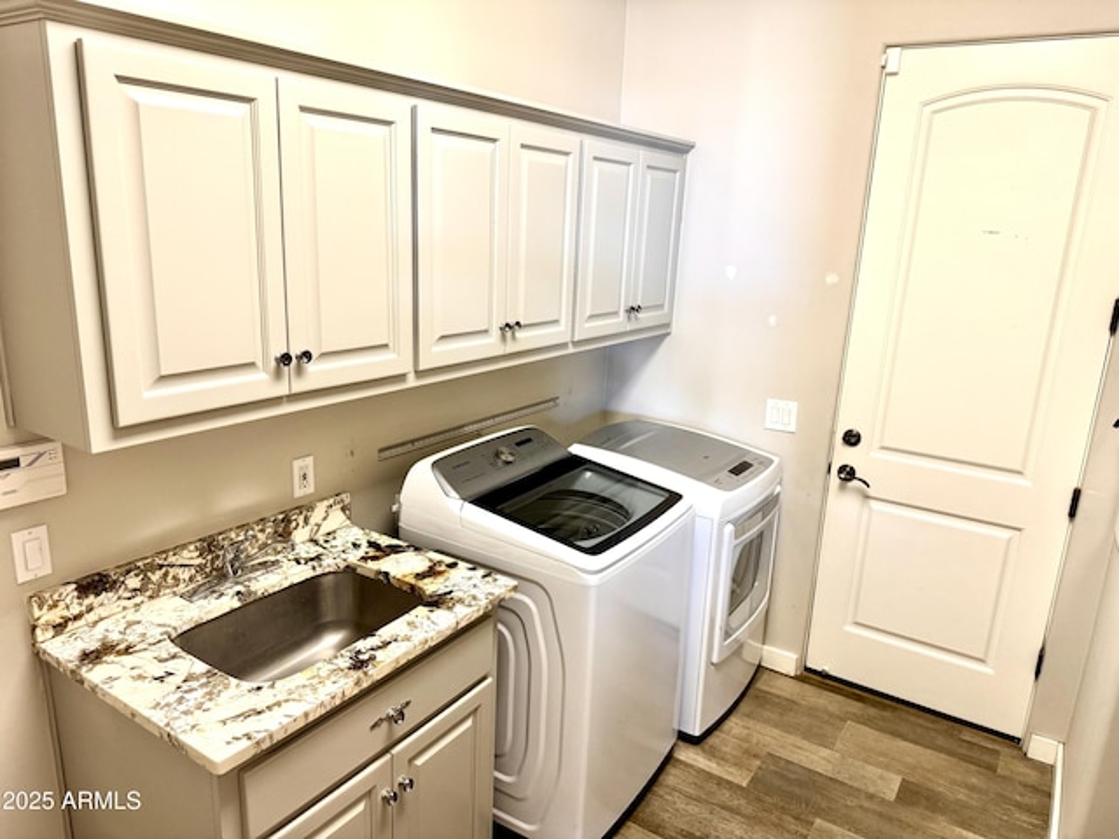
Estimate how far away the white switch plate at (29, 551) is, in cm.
148.0
